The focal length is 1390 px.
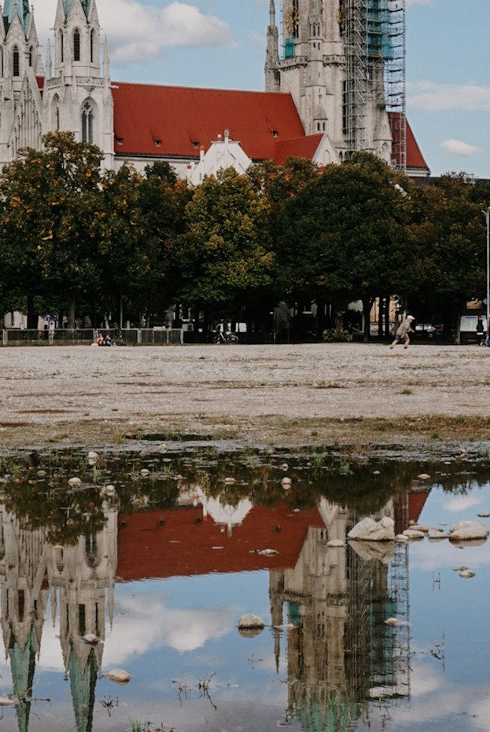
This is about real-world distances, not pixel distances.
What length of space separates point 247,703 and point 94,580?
2.93 meters

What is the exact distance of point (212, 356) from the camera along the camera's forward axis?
57368 millimetres

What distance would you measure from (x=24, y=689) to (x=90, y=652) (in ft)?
2.45

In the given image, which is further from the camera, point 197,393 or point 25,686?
point 197,393

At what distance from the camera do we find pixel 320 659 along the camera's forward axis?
712 centimetres

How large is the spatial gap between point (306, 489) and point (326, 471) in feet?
4.91

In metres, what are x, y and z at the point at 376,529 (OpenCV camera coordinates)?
(0.99, 1.24, 10.64)

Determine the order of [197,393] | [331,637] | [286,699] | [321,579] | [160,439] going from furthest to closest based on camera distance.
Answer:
[197,393]
[160,439]
[321,579]
[331,637]
[286,699]

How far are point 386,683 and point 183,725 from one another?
3.75ft

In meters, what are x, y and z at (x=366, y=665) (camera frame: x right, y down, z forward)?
(0.61, 1.49, 7.00)

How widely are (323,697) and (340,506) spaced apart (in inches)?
237

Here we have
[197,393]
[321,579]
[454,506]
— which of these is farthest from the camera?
[197,393]

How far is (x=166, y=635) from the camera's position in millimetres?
7735

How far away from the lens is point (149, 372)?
41000 mm

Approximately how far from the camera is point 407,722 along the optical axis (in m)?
6.11

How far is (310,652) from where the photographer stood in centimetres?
727

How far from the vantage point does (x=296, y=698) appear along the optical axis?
6423 millimetres

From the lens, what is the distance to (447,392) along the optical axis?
30.3 m

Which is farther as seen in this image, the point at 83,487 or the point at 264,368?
the point at 264,368

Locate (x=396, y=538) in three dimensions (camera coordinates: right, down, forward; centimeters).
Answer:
(116, 132, 1073)

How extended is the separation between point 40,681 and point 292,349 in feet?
215

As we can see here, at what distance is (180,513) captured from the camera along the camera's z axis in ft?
39.9
